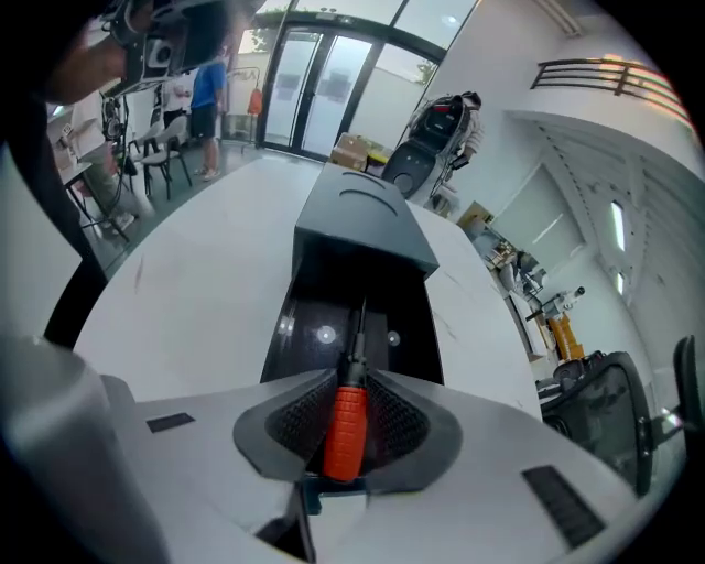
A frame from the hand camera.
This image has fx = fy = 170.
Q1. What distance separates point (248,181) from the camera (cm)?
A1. About 36.0 cm.

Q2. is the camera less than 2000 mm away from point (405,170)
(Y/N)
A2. Y

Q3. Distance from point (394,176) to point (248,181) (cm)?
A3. Around 116.1 cm.

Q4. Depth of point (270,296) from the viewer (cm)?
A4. Approximately 19.7 cm.

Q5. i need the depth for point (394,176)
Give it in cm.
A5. The depth is 116.4 cm.

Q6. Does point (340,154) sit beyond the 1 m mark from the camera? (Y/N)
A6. Y

